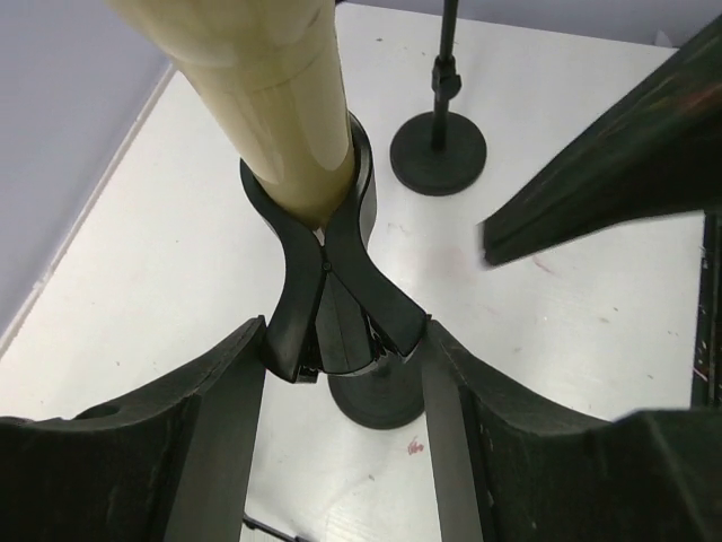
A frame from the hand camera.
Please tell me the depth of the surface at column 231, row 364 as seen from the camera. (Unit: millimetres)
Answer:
106 millimetres
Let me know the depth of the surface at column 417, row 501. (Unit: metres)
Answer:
0.401 metres
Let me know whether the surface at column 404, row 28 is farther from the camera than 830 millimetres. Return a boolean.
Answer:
False
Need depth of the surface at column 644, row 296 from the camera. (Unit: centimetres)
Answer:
45.0 centimetres
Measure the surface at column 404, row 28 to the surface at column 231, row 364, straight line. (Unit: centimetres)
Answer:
64.4 centimetres
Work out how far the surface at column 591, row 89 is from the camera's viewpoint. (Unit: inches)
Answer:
21.7 inches
